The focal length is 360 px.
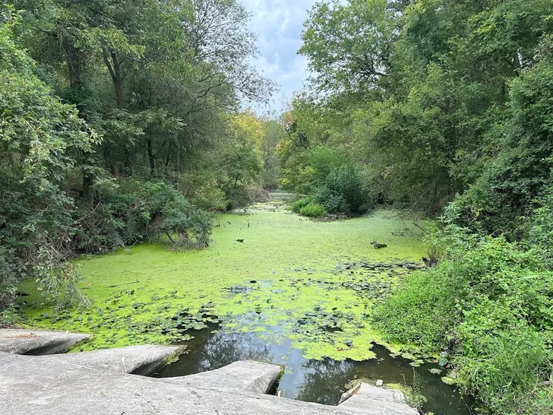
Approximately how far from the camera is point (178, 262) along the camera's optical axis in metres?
7.66

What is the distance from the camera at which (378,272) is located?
6.83 m

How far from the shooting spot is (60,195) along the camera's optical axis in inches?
203

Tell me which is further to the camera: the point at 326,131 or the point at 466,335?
the point at 326,131

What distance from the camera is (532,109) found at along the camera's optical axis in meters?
5.89

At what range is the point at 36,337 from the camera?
3629mm

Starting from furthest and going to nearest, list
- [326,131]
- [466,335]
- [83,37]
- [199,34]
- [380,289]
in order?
1. [326,131]
2. [199,34]
3. [83,37]
4. [380,289]
5. [466,335]

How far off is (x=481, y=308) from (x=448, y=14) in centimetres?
902

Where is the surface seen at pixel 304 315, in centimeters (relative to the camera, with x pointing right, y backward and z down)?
(37, -485, 143)

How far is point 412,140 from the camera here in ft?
28.8

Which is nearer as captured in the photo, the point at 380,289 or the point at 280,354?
the point at 280,354

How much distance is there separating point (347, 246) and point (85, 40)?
759cm

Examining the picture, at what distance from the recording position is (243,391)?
2.56 meters

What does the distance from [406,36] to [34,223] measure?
1076 centimetres

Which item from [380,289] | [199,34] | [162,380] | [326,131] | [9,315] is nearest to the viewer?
[162,380]

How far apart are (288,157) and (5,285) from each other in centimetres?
2144

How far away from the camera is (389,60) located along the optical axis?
1416cm

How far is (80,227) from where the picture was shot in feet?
24.6

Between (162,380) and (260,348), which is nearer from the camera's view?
(162,380)

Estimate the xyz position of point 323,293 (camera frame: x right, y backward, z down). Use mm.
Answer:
(719, -5642, 1330)

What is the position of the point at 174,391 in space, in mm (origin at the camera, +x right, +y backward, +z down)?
(-673, -2387, 1205)

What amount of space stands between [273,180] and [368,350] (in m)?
29.4

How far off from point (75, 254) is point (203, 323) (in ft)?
15.0
